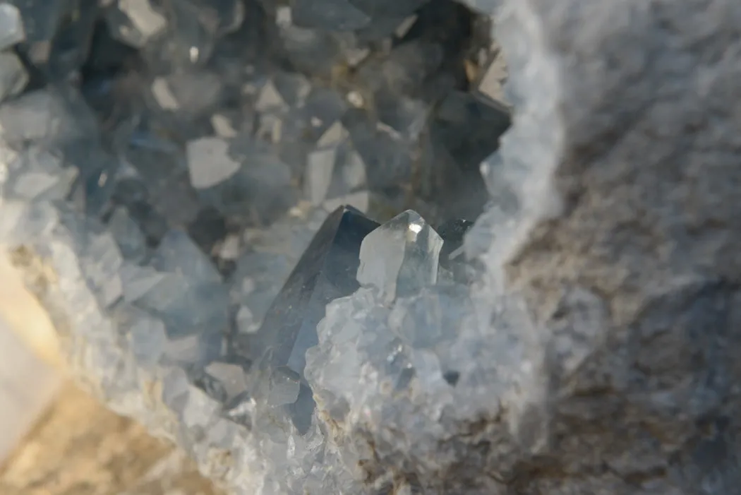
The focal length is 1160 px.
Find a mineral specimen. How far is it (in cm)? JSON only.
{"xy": [312, 289], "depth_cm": 17.9}
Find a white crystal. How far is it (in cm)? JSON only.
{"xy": [400, 255], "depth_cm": 15.8}
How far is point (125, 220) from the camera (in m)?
0.213
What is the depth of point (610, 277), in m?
0.139
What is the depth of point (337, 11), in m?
0.200
